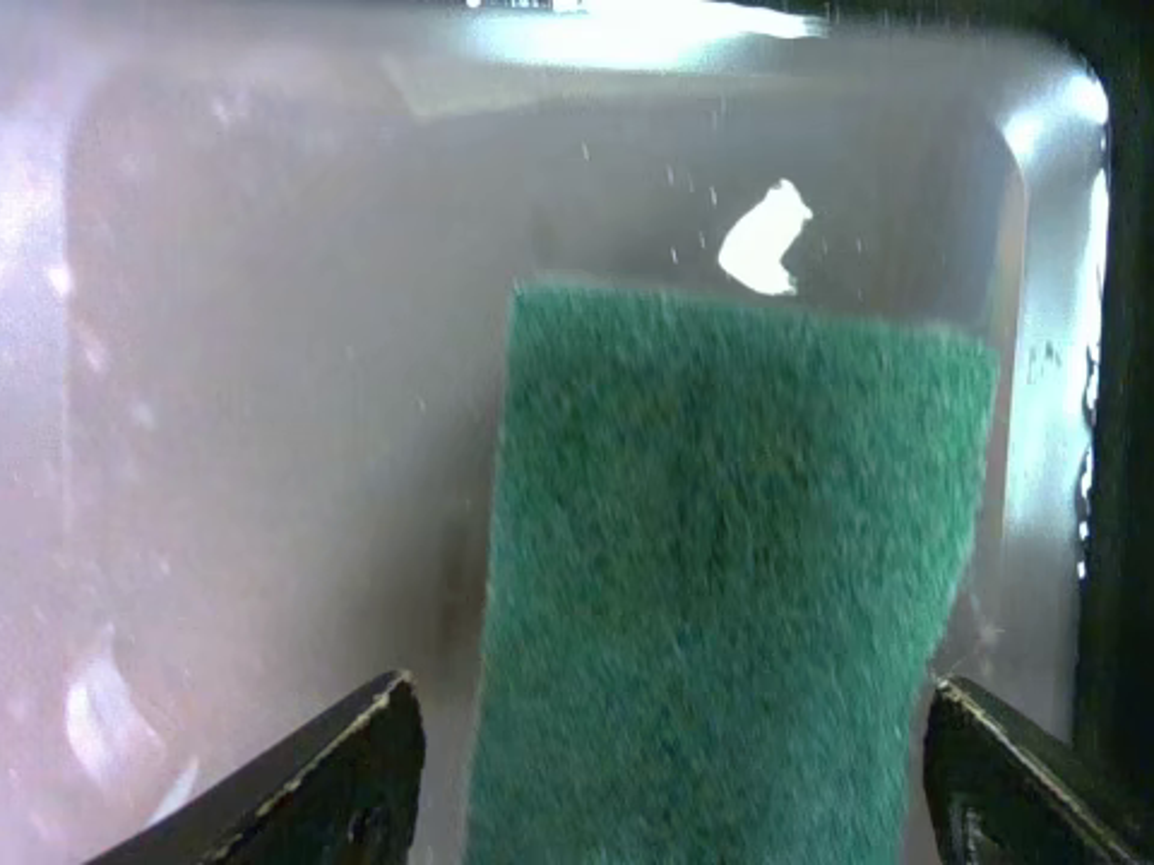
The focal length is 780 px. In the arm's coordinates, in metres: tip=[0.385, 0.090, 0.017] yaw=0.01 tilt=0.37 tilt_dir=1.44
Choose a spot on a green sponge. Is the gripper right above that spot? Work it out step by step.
Green sponge: pixel (739, 464)
Going straight down, the gripper lands at: (669, 715)
Error right in the image ≈ 0.008 m
Error up in the image ≈ 0.031 m
Image right, in the arm's axes = (cos(yaw), sin(yaw)) = (cos(0.01), sin(0.01)) = (1.000, 0.010)
Image up, in the arm's axes = (-sin(yaw), cos(yaw)) = (-0.010, 1.000)
Move = error right * image right + error up * image up = 0.008 * (1.000, 0.010) + 0.031 * (-0.010, 1.000) = (0.008, 0.031) m
Goal = tip + move = (0.385, 0.090) + (0.008, 0.031) = (0.393, 0.121) m
Distance to move = sqrt(0.008^2 + 0.031^2) = 0.032 m
Lined up (within 0.02 m)? 0.032 >= 0.02, so no
